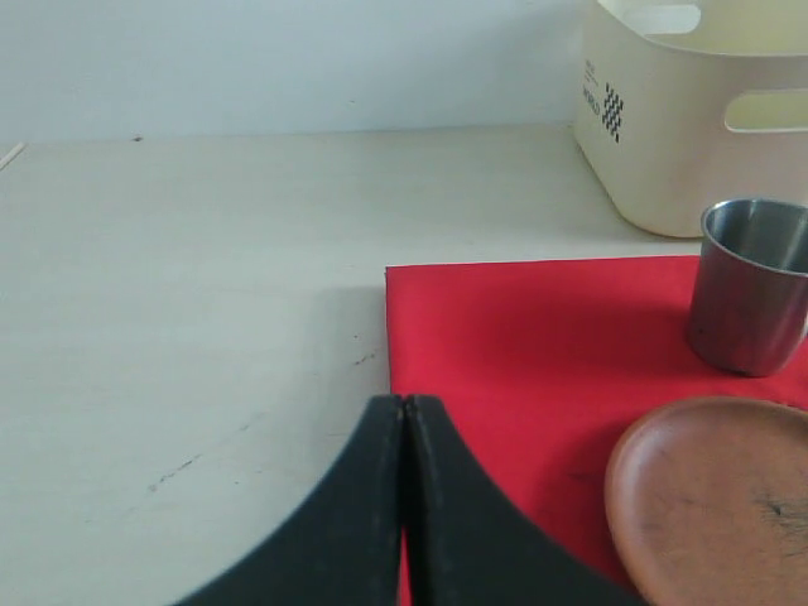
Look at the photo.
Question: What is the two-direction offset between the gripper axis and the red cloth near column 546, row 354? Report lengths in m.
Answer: right: 0.083, down: 0.100

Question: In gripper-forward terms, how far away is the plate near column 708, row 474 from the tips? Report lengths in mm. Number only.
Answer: 137

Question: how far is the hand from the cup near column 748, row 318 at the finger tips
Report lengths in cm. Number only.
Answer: 27.2

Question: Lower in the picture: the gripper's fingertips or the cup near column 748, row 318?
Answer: the gripper's fingertips

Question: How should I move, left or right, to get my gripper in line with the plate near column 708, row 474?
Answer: right

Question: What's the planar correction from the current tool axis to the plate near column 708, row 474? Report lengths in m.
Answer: right: 0.140, down: 0.115

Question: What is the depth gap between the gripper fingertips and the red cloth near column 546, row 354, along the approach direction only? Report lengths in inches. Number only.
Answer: 8.9

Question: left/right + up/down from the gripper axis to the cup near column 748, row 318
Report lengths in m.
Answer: right: 0.178, down: 0.064

